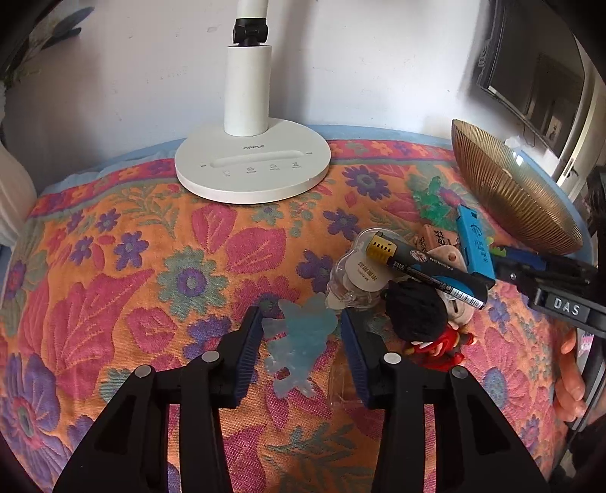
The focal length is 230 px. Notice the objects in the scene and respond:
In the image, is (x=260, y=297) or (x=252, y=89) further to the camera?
(x=252, y=89)

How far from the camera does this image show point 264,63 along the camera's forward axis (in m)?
0.16

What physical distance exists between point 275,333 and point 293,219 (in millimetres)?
82

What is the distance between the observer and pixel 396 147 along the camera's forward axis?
26.5 centimetres

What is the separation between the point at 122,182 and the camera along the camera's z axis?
0.17 meters

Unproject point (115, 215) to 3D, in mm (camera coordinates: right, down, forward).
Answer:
(-148, -30, 142)

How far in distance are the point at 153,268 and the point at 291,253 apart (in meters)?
0.09

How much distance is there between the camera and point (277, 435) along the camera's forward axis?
0.270ft

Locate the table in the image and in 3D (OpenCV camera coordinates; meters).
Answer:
(114, 266), at (-0.124, 0.008, 0.119)

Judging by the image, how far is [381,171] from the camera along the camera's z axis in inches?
8.81

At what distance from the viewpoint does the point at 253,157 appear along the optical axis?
0.19m

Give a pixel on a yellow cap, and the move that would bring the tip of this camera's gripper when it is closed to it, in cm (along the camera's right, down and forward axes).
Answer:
(381, 248), offset (4.4, -3.8, -1.0)

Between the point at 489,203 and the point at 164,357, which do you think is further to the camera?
the point at 489,203

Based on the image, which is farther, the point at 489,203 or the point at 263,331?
the point at 489,203

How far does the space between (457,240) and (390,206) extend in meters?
0.07

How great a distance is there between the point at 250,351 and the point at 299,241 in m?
0.08

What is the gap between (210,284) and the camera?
0.13m

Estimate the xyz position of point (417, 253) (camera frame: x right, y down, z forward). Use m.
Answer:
(0.065, 0.000, 0.118)

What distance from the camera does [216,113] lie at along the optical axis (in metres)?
0.24

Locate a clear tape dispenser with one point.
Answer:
(356, 277)
